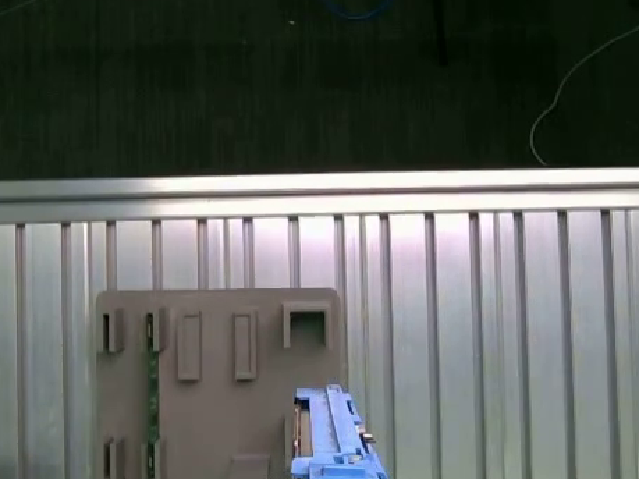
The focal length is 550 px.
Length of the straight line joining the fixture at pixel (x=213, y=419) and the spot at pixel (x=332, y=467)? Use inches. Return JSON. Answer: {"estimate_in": 13.6}
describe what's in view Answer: A grey-brown plate with raised slots and a blue part near the bottom edge sit on a grooved silver surface, with a dark area and a couple of thin cables beyond it.
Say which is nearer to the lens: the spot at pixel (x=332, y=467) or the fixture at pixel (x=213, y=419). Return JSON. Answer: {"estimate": "spot at pixel (x=332, y=467)"}
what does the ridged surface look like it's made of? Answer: It looks like metal, probably aluminium.
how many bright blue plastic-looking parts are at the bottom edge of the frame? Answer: There is one.
